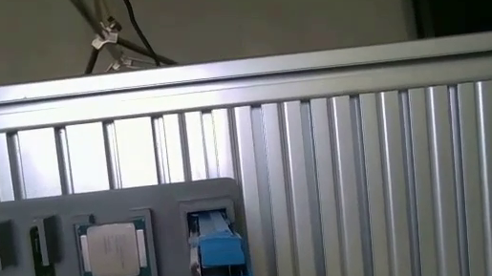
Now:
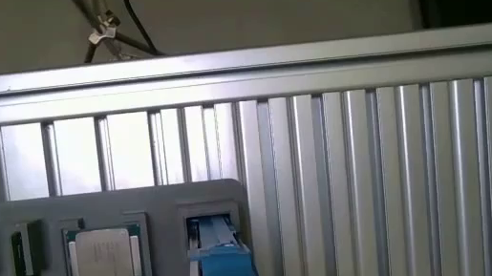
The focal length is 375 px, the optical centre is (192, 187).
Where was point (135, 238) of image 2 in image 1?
[140, 231]
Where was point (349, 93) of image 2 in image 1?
[334, 98]
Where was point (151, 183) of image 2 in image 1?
[155, 182]
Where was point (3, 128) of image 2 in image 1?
[19, 132]
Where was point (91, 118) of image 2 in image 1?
[99, 123]
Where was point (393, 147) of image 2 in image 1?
[375, 147]
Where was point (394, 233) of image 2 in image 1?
[376, 226]
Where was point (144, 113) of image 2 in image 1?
[148, 118]
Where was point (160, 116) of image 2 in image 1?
[162, 121]
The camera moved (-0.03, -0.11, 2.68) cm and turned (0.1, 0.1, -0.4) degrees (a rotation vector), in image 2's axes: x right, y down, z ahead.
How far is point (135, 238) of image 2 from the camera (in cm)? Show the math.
In image 1: (140, 231)
Lens distortion: small
Without the rotation = (140, 231) rotated by (-0.1, -0.1, 0.4) degrees = (139, 231)
Parallax in y = 231 − 238 = -7 px, too small to triangulate
Estimated depth ≈ 25.6 cm
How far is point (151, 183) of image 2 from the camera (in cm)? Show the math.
In image 1: (155, 182)
Lens distortion: small
Without the rotation = (155, 182) rotated by (-0.1, -0.1, 0.4) degrees = (154, 182)
Parallax in x = 154 − 151 = 3 px, too small to triangulate
Estimated depth ≈ 27.4 cm
